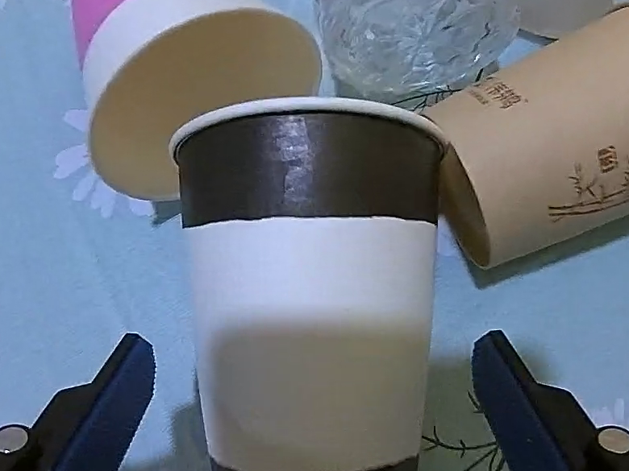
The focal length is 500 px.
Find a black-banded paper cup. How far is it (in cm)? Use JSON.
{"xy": [308, 200], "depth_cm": 10.1}
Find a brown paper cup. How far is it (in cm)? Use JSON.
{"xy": [613, 121], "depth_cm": 11.5}
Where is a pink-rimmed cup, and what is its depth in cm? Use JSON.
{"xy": [174, 41], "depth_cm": 11.3}
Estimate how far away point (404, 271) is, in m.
0.11
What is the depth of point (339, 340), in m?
0.10
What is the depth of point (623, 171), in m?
0.12
